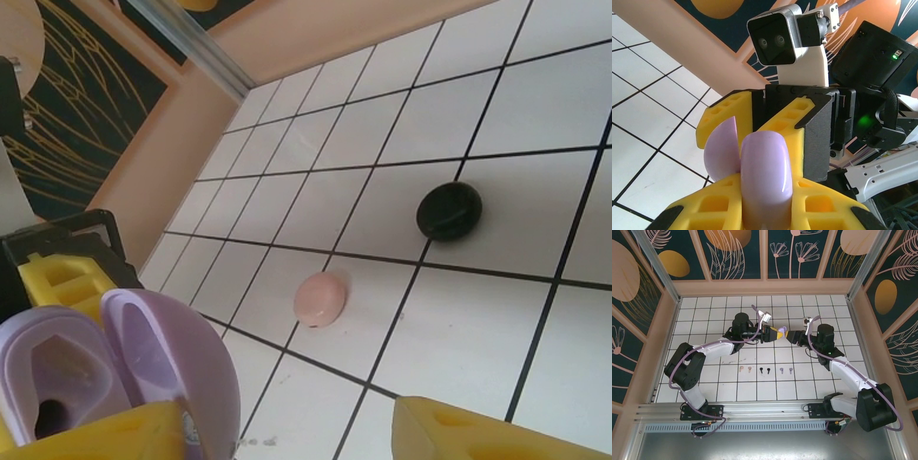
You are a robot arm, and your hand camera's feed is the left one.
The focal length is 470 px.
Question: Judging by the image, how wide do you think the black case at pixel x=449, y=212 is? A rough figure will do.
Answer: I'd say 5 centimeters.

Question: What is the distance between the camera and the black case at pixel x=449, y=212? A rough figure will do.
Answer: It's about 34 centimeters away.

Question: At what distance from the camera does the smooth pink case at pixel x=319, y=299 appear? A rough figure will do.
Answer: It's roughly 39 centimeters from the lens.

